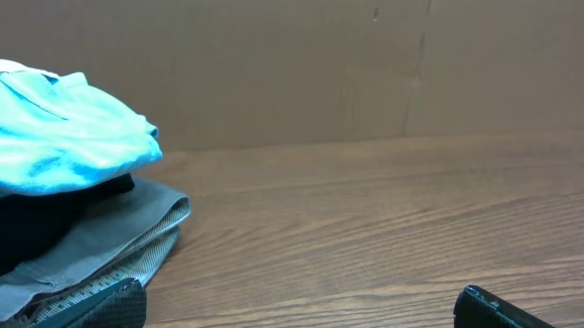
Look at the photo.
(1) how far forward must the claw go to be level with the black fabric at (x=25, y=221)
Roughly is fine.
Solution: 115 mm
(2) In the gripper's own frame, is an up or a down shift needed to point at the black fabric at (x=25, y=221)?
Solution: Down
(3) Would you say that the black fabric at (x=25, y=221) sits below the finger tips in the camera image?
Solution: No
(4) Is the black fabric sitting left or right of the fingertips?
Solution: Left
